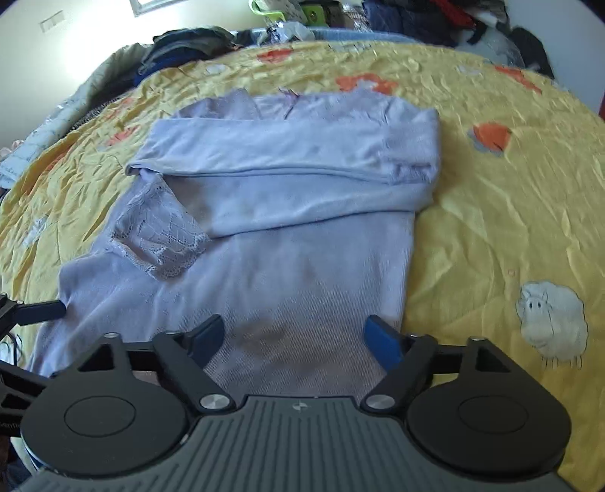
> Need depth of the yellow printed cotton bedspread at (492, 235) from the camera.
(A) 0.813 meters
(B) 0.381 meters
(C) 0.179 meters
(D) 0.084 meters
C
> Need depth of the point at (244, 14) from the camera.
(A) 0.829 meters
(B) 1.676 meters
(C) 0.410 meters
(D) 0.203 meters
B
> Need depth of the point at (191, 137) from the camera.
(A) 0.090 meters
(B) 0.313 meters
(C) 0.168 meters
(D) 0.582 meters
B
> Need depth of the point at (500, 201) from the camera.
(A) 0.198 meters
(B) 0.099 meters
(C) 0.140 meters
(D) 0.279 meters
A
